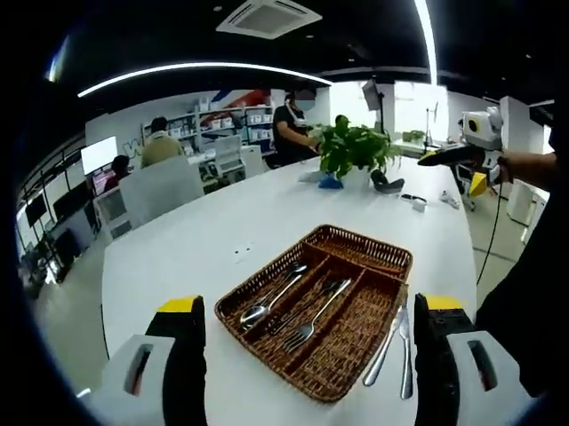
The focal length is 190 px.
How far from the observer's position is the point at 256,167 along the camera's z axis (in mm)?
3010

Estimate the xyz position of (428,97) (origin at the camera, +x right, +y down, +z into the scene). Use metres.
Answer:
(3.356, -3.244, 3.355)

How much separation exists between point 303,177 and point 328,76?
591.0 centimetres

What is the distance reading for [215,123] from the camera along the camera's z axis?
4521mm

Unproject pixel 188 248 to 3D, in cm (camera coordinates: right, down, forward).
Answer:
(-35.2, 9.5, 49.9)

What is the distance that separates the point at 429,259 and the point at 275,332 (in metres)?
0.41

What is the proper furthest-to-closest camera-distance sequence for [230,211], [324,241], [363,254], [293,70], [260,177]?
[293,70], [260,177], [230,211], [324,241], [363,254]

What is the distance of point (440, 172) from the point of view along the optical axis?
46.59 inches

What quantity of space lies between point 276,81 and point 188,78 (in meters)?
2.83

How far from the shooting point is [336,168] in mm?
756

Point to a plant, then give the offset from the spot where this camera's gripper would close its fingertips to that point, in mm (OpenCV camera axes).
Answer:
[356,146], offset (212, -330, 549)

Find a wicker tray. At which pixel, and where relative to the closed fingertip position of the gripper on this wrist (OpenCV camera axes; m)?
(352,342), offset (0.084, 0.152, 0.125)

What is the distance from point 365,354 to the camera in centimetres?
22.5

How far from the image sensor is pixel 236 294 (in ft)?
1.03

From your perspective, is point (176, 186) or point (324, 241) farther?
point (176, 186)

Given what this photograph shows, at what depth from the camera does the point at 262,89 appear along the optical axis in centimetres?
509.8

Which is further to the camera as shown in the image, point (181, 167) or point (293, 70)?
point (293, 70)

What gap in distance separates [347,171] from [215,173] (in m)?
2.48

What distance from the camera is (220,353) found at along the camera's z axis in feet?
0.76
